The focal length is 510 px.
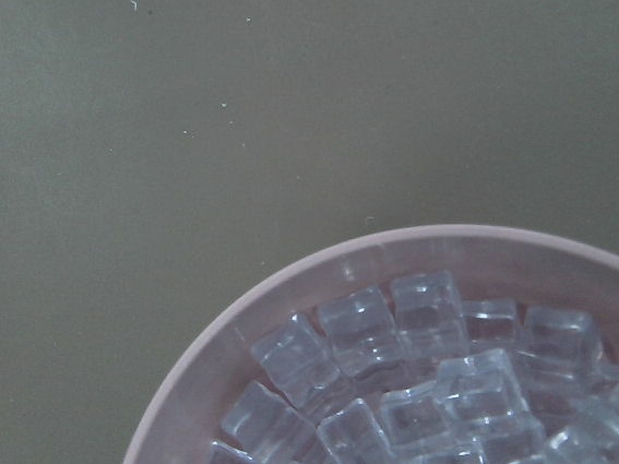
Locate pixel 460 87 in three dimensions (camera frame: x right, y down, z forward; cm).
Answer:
(7.3, -6.9, 24.6)

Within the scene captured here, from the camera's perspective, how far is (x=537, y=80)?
9.49 inches

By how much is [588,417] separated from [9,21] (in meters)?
0.347

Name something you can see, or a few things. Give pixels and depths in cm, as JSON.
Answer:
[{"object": "pink bowl", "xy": [275, 290], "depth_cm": 15.1}]

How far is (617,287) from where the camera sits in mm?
146

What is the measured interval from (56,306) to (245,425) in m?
0.137

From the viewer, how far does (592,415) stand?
160 mm

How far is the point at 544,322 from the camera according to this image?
0.562 feet

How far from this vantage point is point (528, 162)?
0.774 feet

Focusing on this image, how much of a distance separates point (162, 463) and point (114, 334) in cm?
11.1

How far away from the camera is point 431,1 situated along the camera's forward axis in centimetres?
25.5

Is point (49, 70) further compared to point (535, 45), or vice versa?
point (49, 70)

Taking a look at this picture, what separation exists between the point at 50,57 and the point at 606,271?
11.47 inches

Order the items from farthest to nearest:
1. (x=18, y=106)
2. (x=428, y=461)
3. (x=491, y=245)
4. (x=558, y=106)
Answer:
(x=18, y=106) → (x=558, y=106) → (x=428, y=461) → (x=491, y=245)

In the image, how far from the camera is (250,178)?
0.837ft

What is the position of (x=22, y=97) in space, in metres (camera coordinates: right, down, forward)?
(-0.162, -0.076, 0.283)

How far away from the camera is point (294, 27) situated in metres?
0.264
